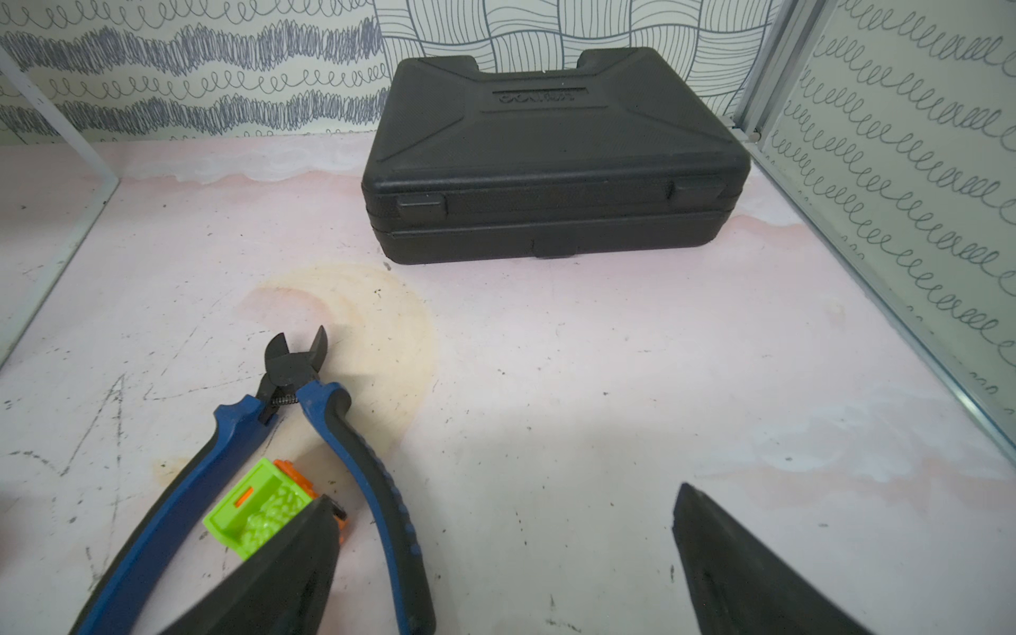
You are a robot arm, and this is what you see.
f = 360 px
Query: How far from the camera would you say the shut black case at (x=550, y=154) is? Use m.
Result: approximately 0.210m
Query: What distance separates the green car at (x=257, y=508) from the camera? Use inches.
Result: approximately 5.1in
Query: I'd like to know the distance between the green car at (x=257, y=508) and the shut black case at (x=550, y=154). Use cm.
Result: approximately 20.9cm
